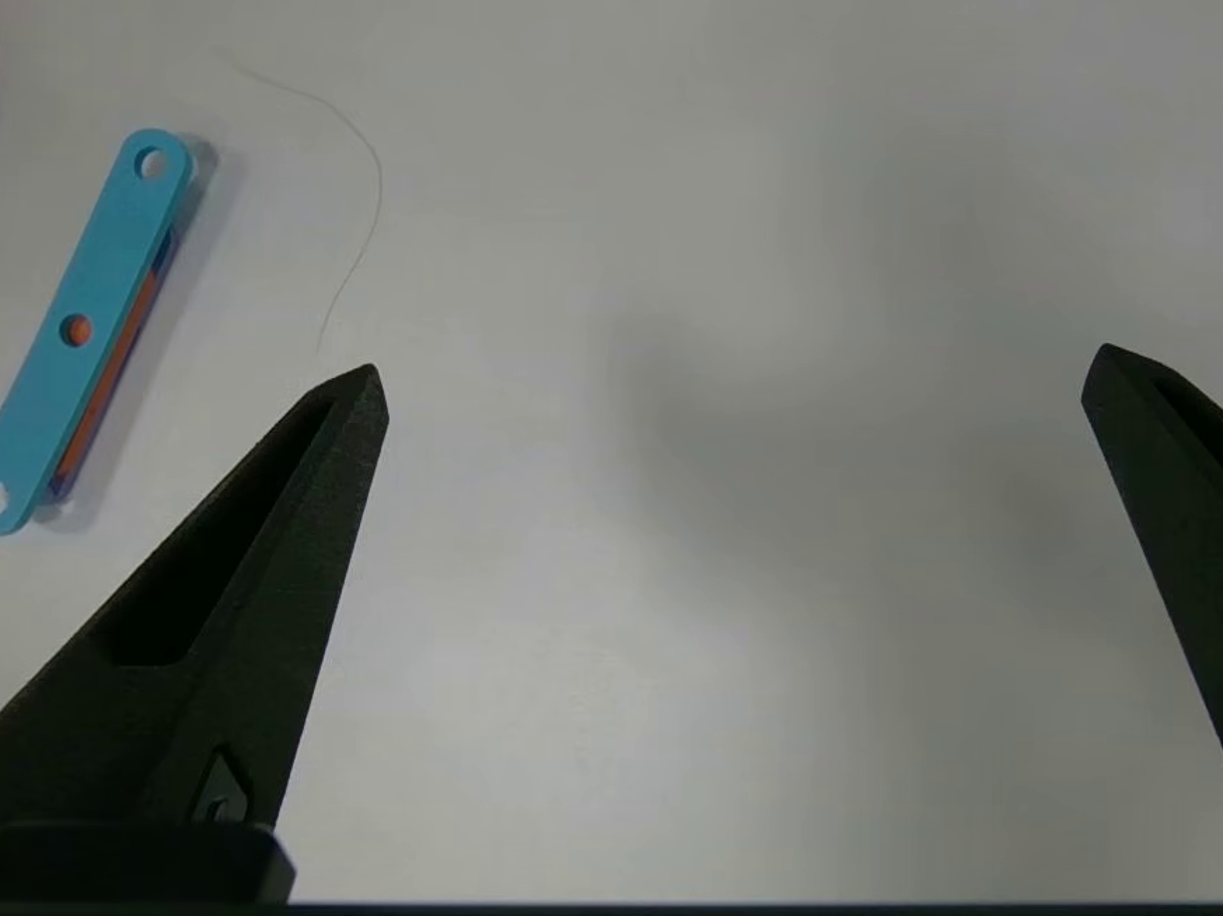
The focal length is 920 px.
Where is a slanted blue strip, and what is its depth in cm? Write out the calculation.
Pixel: (137, 199)
Edges: (43, 319), (110, 350)
Size in the image = √((110 - 43)² + (350 - 319)²) = 74 px
Actual size ≈ 2.1 cm
Depth = focal length · actual size / size in the image = 920 · 2.1 / 74 = 26.1 cm
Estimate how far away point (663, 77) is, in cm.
25.4
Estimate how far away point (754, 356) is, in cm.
24.5
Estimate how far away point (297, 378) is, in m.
0.253
